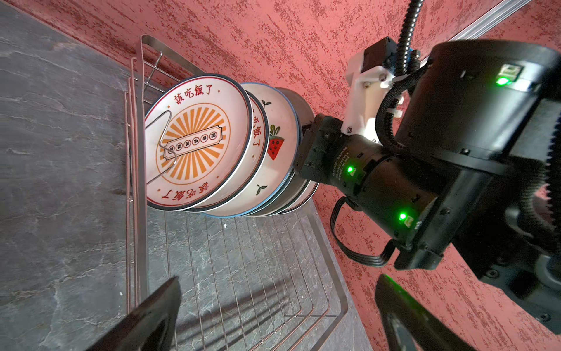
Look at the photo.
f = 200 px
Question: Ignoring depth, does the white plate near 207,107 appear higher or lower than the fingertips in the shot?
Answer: Higher

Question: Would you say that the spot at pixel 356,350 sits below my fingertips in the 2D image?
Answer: Yes

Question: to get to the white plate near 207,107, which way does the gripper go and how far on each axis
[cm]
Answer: Left 9.7cm, up 4.2cm and forward 21.9cm

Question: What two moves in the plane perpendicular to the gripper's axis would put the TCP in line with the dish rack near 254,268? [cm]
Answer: Left 4.4cm and down 22.1cm

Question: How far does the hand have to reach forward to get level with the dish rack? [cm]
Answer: 18.8cm

